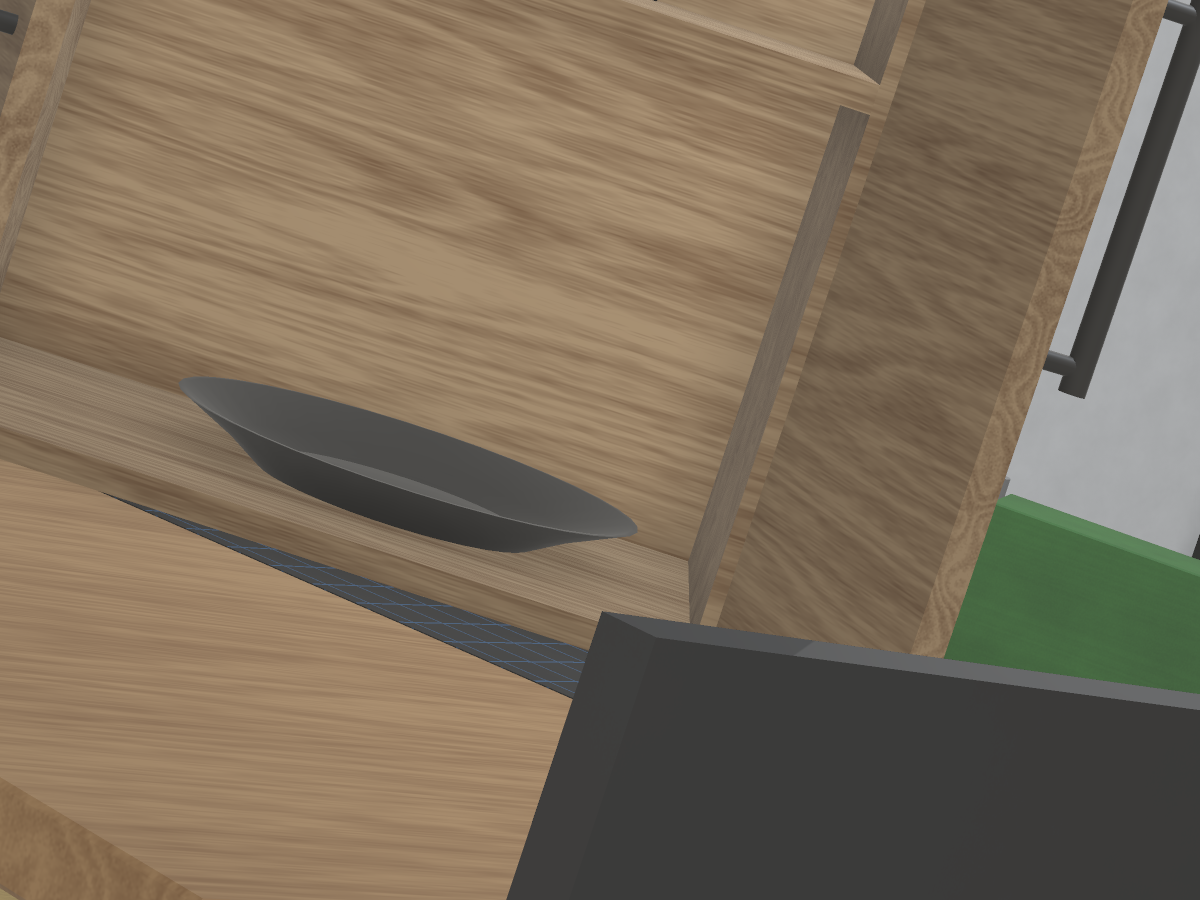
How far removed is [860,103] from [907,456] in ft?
0.583

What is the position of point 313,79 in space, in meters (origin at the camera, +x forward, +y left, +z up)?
(2.041, 0.136, 0.176)

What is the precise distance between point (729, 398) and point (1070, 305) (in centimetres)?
382.3

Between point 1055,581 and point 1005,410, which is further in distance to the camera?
point 1055,581

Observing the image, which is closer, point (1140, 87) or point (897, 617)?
point (897, 617)

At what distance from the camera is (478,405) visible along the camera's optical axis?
6.752 ft

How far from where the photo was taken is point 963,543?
1.630 metres

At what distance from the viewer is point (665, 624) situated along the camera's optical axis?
1.122 metres

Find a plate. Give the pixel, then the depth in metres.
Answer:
(403, 467), 2.013 metres

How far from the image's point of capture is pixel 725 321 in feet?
6.730

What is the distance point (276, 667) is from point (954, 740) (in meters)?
0.420

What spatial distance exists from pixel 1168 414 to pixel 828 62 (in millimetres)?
4145

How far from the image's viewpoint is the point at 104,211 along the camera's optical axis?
6.725 ft

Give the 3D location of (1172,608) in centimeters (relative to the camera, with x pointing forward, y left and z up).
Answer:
(194.2, -25.9, -7.2)

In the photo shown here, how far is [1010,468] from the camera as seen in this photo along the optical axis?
5.855 metres

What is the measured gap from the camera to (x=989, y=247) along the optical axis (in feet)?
5.444

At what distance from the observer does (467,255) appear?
2049mm
